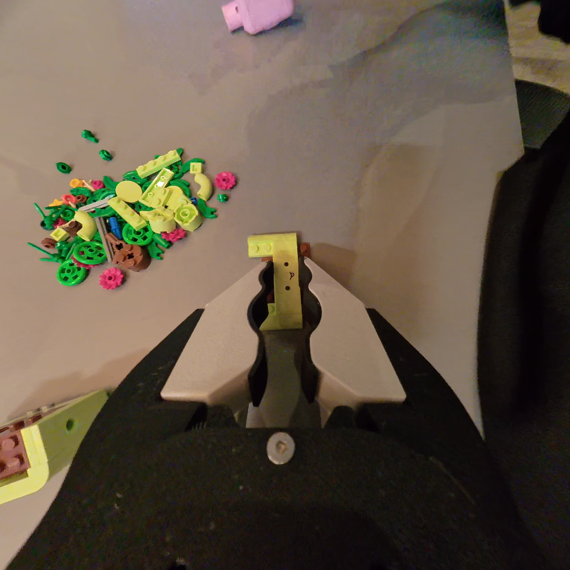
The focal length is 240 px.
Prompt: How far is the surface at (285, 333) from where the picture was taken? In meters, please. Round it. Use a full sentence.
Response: The camera sees the surface at (285, 333) at a depth of 0.15 m.

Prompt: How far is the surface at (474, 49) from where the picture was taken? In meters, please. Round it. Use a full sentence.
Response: The camera sees the surface at (474, 49) at a depth of 0.21 m.

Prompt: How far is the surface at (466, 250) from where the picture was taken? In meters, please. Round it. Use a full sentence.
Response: The camera sees the surface at (466, 250) at a depth of 0.16 m.

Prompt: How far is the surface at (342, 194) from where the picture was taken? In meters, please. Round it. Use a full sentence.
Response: The camera sees the surface at (342, 194) at a depth of 0.17 m.

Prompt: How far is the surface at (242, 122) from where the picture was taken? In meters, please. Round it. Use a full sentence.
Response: The camera sees the surface at (242, 122) at a depth of 0.19 m.

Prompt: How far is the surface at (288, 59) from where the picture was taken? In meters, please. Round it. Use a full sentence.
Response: The camera sees the surface at (288, 59) at a depth of 0.21 m.

